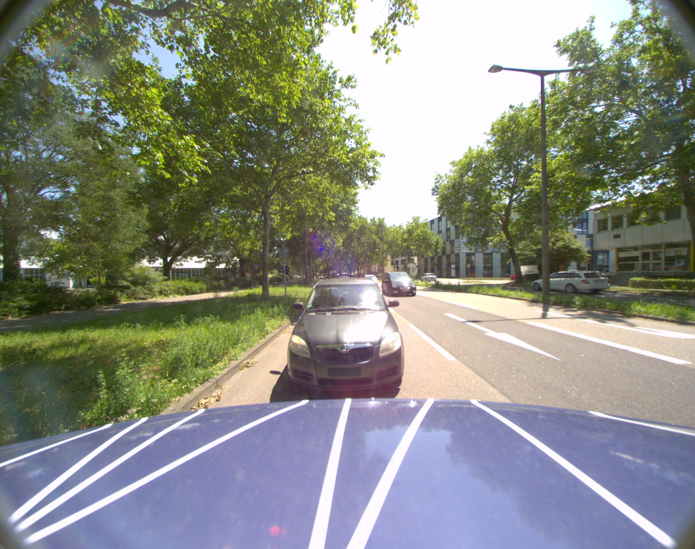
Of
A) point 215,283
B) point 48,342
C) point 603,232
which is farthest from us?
point 603,232

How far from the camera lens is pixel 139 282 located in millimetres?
15139

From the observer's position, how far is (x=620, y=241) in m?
25.7

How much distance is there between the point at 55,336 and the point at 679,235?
39.1 m

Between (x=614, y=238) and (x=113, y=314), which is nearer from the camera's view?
(x=113, y=314)

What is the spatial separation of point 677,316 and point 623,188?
48.8 ft

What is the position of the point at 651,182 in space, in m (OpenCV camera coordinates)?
(17.61, -5.48, 14.21)

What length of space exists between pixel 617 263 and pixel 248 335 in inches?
1510

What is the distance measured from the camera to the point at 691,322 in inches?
256

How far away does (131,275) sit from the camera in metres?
14.7

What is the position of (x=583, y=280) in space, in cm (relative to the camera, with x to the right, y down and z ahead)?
(1451, 20, 1512)

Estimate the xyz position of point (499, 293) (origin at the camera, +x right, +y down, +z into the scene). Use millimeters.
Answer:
(9315, 989, 15099)

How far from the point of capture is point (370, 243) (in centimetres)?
6057

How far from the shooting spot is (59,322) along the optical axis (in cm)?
884

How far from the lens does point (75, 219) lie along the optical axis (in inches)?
469

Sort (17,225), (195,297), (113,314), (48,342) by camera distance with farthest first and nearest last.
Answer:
(195,297) > (17,225) > (113,314) > (48,342)

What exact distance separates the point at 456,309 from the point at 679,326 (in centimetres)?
596

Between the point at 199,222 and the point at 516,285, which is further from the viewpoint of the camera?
the point at 516,285

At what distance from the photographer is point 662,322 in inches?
271

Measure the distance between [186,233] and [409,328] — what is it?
1380cm

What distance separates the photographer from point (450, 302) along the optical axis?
13.3 meters

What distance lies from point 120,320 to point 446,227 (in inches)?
2796

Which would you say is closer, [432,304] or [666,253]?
[432,304]
